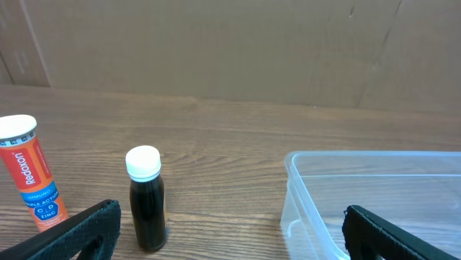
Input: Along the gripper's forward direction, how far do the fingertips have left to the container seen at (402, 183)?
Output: About 16.7 cm.
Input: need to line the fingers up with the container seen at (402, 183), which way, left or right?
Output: Right.
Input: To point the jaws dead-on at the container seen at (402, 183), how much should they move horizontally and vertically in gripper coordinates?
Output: Right: 21.9 cm, down: 11.9 cm.
